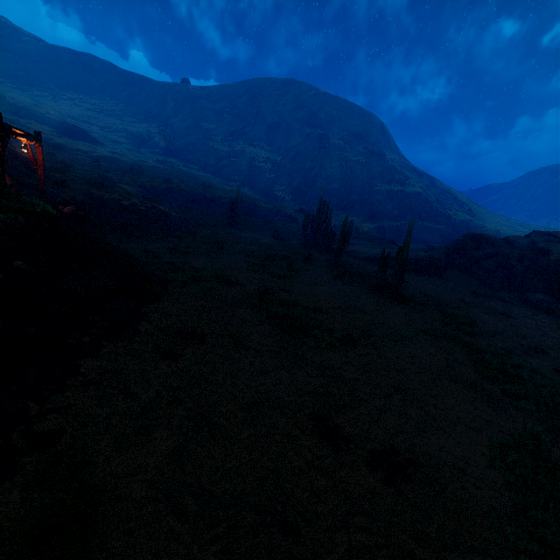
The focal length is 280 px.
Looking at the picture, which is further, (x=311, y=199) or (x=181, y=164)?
(x=181, y=164)

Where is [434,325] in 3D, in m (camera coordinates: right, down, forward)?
(6.21, 1.81, 11.27)

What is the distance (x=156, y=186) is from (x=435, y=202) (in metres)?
53.6

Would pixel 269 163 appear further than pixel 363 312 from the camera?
Yes

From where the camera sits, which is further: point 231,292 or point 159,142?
point 159,142

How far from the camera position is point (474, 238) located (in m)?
24.6

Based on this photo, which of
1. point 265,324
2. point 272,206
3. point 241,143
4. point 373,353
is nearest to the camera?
point 373,353

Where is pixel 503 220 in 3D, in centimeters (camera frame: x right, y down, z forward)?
(6238, -1672, 7812)

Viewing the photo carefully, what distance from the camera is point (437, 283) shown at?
19.3 m

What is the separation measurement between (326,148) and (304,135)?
40.4 ft

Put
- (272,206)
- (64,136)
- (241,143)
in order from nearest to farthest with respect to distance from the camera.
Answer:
(272,206) < (64,136) < (241,143)

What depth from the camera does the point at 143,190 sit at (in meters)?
29.1

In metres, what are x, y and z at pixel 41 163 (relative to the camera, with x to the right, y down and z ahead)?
(-12.34, -6.05, 14.49)

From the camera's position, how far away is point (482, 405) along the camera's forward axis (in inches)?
255

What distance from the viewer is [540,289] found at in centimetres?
1795

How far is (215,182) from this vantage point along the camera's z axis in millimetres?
52312

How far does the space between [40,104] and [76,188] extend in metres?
67.3

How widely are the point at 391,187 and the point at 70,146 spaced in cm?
5520

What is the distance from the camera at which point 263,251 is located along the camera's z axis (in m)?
20.4

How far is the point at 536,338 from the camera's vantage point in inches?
450

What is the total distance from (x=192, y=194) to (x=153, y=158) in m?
28.8

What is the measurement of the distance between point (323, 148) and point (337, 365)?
224ft

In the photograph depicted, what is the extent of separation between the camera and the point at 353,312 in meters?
11.2
